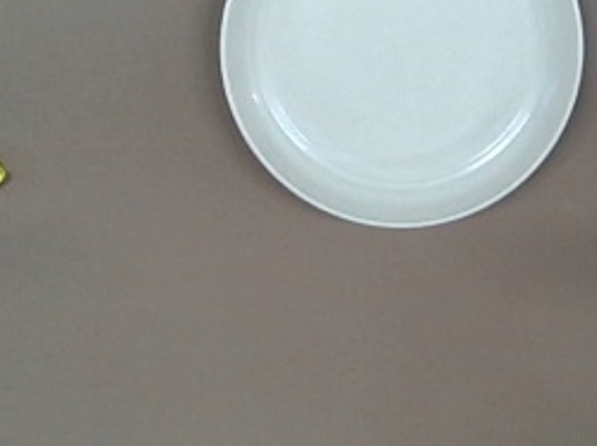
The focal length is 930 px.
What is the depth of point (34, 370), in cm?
58.9
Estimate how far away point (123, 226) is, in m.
0.562
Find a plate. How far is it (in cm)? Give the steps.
Position in the image: (403, 17)
Opposite edges: (221, 47), (581, 47)
Size in pixels = 581 - 221 = 360 px
Actual size ≈ 19.7 cm
Distance from the camera = focal length × actual size / size in pixels = 930 × 19.7 / 360 = 50.9 cm
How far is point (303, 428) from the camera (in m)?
0.601
